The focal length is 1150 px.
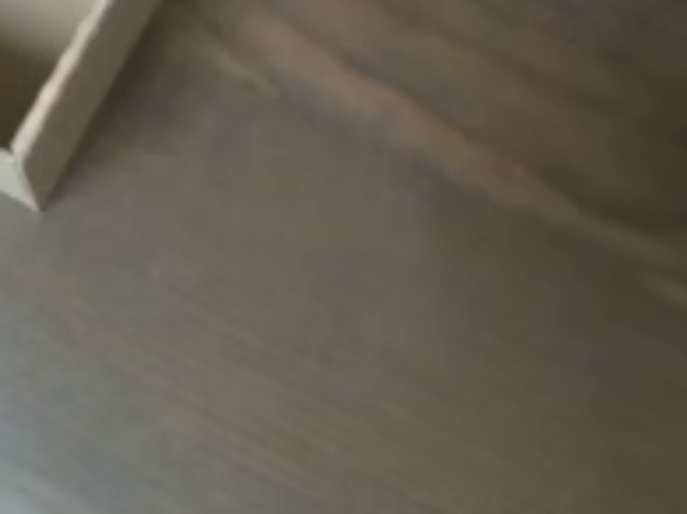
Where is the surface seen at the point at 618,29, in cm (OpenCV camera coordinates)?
(9.4, -8.1, 42.9)

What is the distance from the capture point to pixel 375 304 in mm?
402

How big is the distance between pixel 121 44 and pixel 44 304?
0.092 meters

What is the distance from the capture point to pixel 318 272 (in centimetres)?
39.8

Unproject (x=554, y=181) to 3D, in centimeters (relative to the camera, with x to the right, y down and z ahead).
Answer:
(7.1, -2.7, 41.9)

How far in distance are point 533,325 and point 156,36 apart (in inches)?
6.43

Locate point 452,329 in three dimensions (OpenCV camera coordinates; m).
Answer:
(0.035, 0.024, 0.406)

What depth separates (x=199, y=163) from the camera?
15.46 inches

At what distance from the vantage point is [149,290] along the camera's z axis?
1.264 feet

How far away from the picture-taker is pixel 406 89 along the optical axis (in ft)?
1.347

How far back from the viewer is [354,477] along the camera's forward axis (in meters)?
0.395

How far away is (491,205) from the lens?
41.3 centimetres

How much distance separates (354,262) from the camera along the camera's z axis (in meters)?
0.401

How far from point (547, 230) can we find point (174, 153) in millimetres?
132

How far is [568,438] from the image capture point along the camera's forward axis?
0.411 meters
